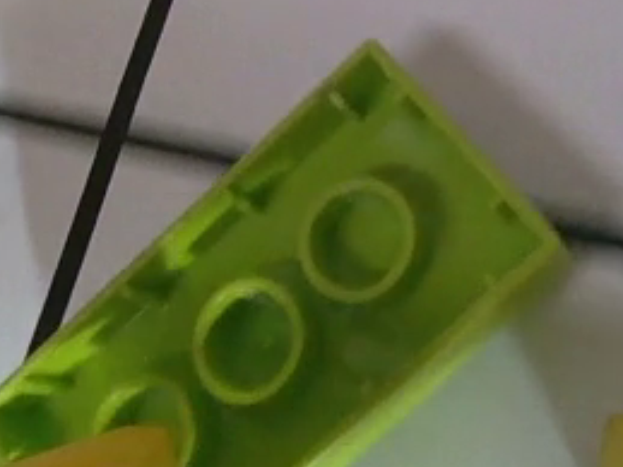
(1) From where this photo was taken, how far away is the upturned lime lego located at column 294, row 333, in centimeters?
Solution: 9.9 centimeters
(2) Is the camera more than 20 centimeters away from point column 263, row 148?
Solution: no
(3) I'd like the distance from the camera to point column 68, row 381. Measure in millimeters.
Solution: 114 millimeters
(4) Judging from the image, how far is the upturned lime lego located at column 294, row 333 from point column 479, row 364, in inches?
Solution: 0.8 inches
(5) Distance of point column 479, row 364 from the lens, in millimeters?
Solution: 106 millimeters
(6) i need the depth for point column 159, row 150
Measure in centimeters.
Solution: 13.0 centimeters
